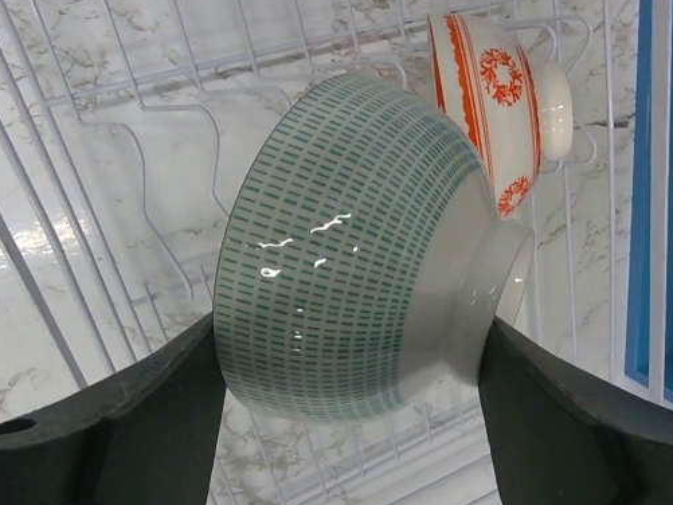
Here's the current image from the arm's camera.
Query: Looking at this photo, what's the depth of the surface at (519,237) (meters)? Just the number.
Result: 0.14
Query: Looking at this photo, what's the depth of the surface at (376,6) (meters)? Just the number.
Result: 0.31
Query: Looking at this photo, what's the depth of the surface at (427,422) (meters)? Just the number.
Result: 0.42
